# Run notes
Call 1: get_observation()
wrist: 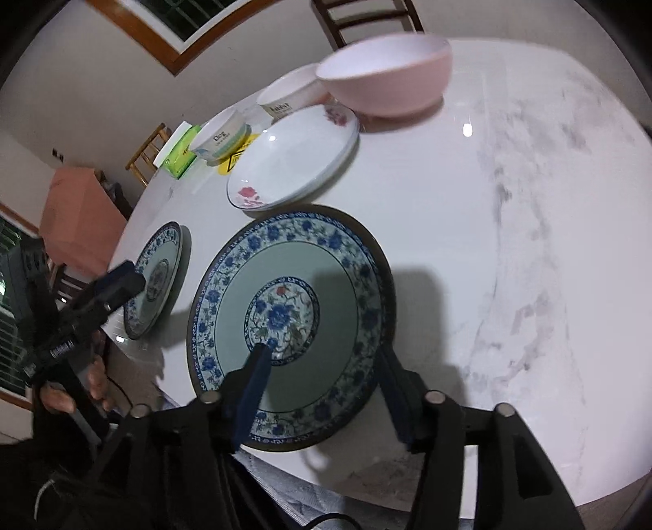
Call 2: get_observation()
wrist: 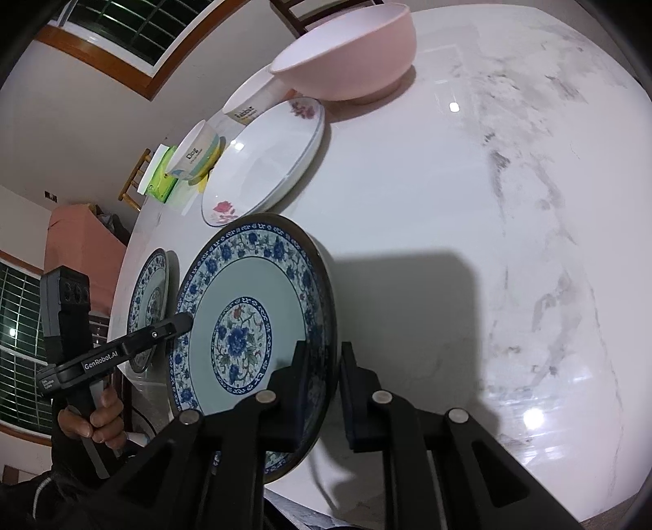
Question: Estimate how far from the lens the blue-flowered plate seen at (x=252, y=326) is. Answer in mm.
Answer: 169 mm

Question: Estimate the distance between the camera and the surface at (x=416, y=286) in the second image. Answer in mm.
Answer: 133 mm

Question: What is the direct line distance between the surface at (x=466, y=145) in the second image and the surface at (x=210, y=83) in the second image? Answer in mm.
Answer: 1306 mm

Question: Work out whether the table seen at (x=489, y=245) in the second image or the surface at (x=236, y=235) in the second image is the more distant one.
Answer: the surface at (x=236, y=235) in the second image

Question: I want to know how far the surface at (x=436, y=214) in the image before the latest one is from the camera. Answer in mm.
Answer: 172 mm

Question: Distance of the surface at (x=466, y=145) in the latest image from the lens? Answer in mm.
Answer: 135 mm

